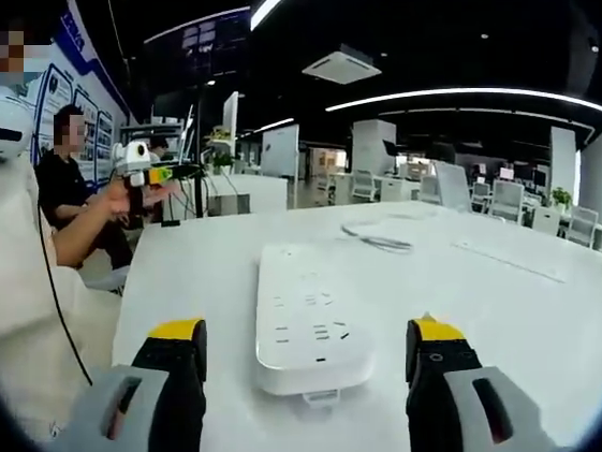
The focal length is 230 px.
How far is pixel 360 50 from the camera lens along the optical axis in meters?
2.435

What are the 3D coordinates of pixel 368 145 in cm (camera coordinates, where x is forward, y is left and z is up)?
(592.4, -190.5, 227.3)

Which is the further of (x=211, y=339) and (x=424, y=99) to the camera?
(x=424, y=99)

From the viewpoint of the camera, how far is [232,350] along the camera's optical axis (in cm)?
15.2

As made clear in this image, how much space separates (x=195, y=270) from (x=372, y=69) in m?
3.580

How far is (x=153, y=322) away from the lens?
0.165m

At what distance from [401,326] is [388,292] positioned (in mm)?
67

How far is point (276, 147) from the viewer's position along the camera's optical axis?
2.786 m

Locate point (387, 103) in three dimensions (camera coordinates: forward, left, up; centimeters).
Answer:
(467.5, -211.8, 299.4)

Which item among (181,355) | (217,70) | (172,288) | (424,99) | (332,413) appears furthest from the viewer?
(424,99)

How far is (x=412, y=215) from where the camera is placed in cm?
72.2

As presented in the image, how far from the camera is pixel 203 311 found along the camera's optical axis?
0.197m

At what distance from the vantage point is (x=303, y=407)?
4.19 inches

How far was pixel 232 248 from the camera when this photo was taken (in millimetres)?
371

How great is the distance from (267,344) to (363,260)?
259 mm

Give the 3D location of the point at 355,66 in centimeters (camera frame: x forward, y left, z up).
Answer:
(262.3, -78.3, 232.1)

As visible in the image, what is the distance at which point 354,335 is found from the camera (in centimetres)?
12.8

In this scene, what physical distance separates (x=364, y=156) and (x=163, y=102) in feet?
18.880

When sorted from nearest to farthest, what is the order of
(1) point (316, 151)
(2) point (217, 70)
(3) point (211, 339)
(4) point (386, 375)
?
(4) point (386, 375), (3) point (211, 339), (2) point (217, 70), (1) point (316, 151)

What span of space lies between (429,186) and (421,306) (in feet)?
11.822

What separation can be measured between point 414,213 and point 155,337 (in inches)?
32.89

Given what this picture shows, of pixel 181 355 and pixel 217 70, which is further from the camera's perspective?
pixel 217 70

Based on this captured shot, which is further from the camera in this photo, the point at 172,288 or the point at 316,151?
the point at 316,151
